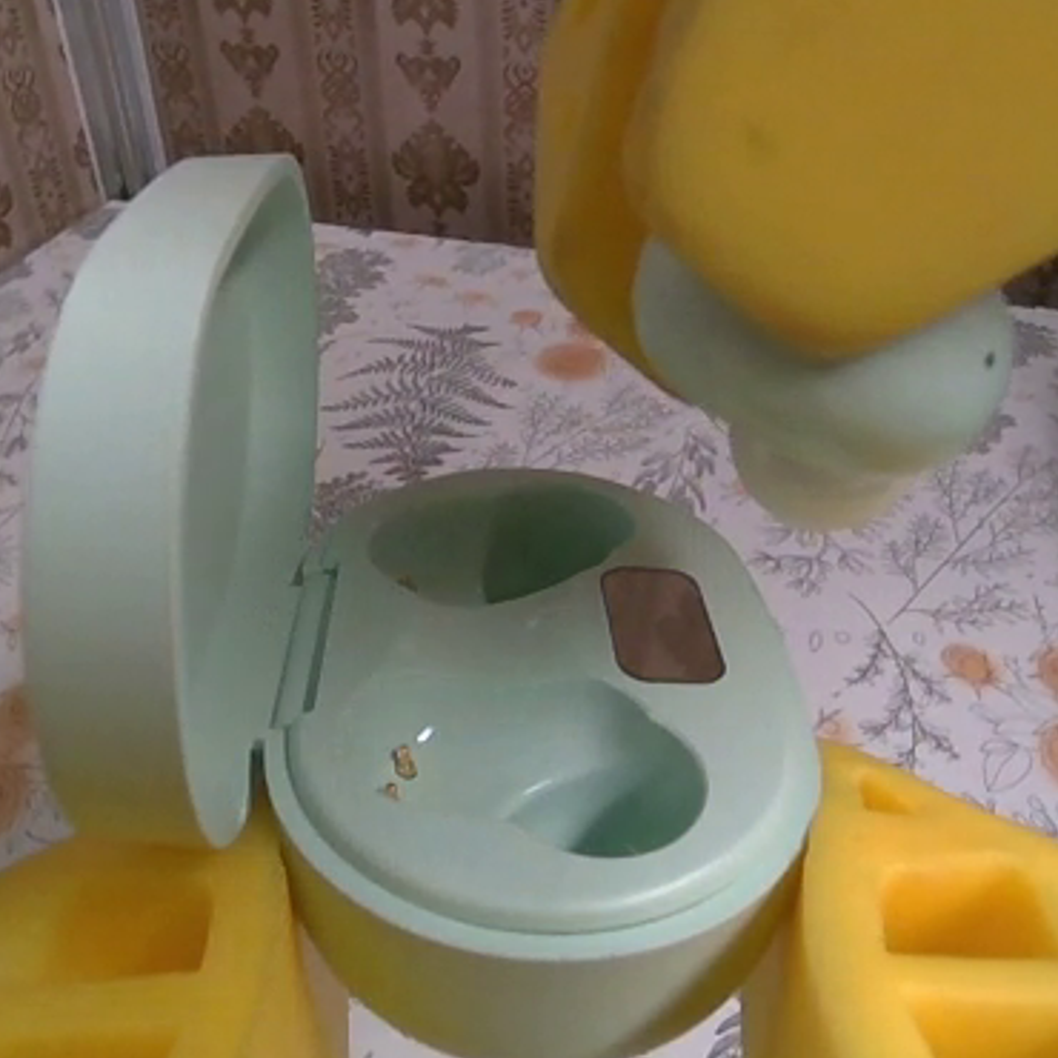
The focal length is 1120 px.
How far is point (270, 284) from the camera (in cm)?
9.5
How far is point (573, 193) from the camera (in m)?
0.067
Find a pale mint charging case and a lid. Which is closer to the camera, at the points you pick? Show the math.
Pale mint charging case: at (513, 704), depth ≈ 8.2 cm
Lid: at (170, 490), depth ≈ 5.4 cm
Compare the depths: 5.4 < 8.2
Closer to the camera: lid
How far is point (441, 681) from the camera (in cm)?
8.3
